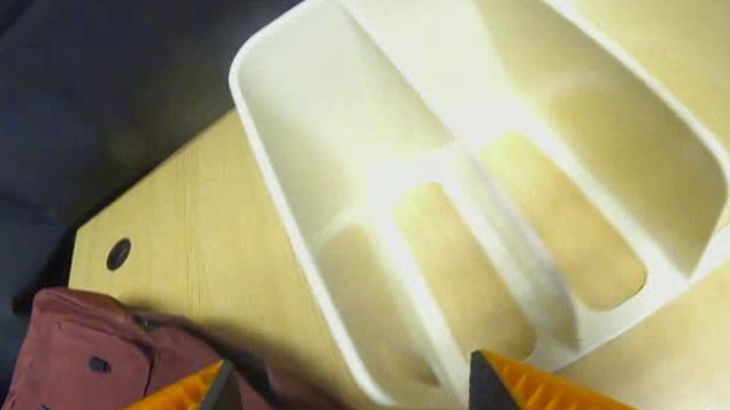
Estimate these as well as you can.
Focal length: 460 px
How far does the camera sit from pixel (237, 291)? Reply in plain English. Seen from the camera, pixel (237, 291) lies at a depth of 40.7 cm.
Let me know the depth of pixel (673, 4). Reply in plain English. In camera coordinates, pixel (673, 4) has a depth of 19.9 cm.
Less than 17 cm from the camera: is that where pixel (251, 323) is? no
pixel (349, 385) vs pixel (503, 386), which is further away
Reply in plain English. Between pixel (349, 385) and pixel (503, 386), the one lying at greater depth is pixel (349, 385).
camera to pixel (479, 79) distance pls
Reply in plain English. Measured from the camera, pixel (479, 79) is 31.6 cm away.
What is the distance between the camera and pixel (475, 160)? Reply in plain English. The z-distance from the camera to pixel (475, 160) is 33.3 cm.
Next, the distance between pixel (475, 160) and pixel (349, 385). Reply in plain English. The direct distance between pixel (475, 160) and pixel (349, 385) works out to 20.8 cm.
